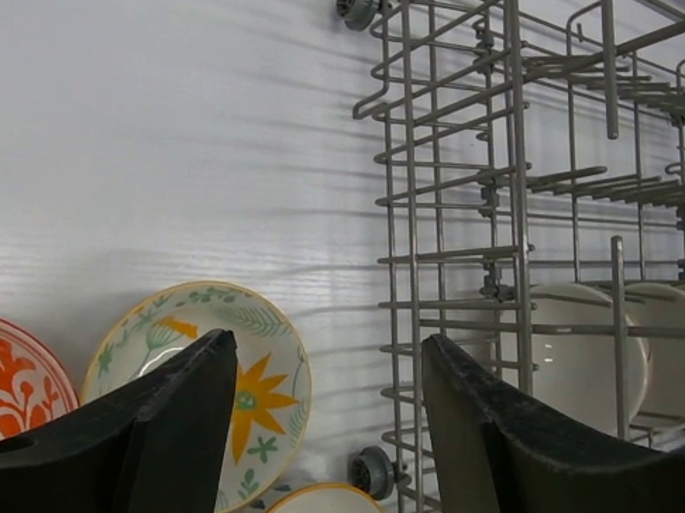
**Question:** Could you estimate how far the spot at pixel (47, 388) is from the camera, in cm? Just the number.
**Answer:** 25.0

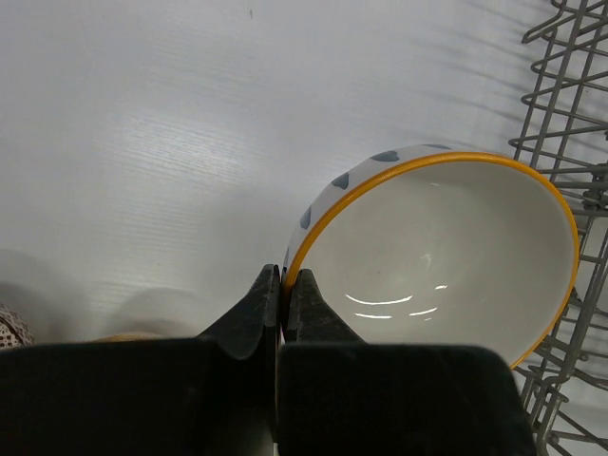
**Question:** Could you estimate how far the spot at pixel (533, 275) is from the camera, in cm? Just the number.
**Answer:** 15.3

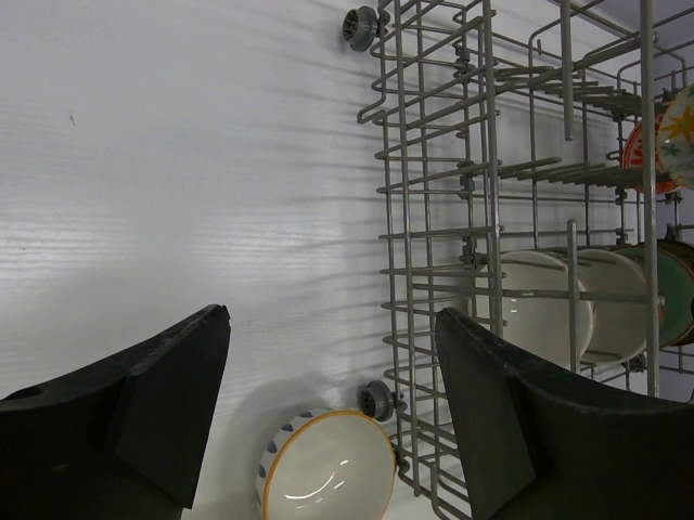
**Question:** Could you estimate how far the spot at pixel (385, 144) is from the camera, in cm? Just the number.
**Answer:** 39.7

